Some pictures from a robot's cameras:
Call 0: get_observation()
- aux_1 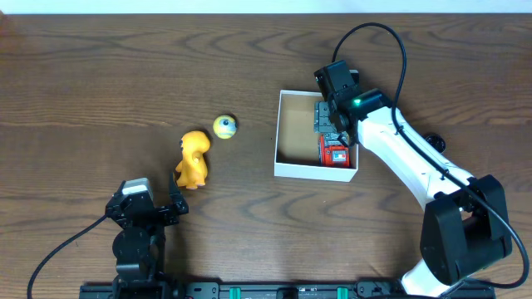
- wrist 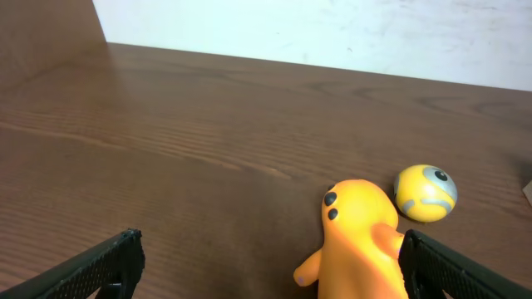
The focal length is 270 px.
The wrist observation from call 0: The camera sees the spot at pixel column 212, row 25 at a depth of 23.2 in.
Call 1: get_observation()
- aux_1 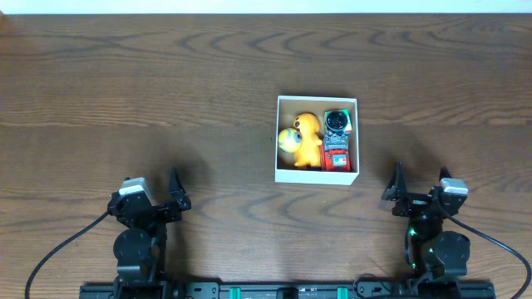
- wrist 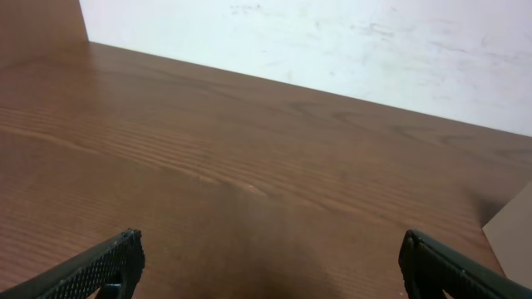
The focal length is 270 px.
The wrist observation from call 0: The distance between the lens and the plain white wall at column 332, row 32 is 21.3 in.
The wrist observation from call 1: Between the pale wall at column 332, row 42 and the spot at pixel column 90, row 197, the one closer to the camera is the spot at pixel column 90, row 197.
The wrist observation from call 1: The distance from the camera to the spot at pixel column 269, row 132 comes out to 17.4 in.
